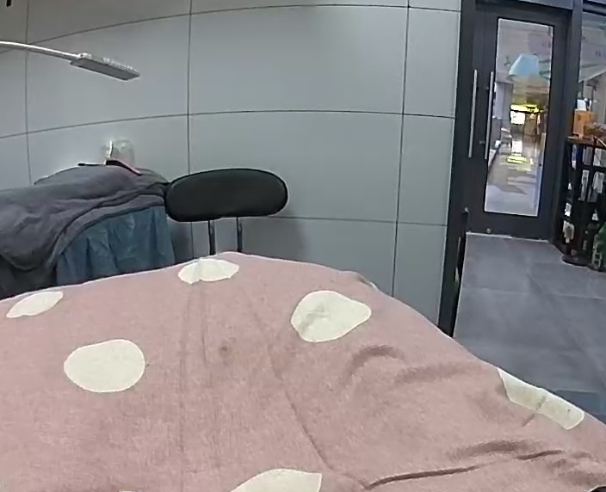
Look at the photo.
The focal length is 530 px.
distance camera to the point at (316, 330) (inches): 16.5
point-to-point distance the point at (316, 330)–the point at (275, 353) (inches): 1.5
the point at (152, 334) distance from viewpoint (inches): 17.3
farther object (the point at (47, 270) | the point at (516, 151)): point at (516, 151)
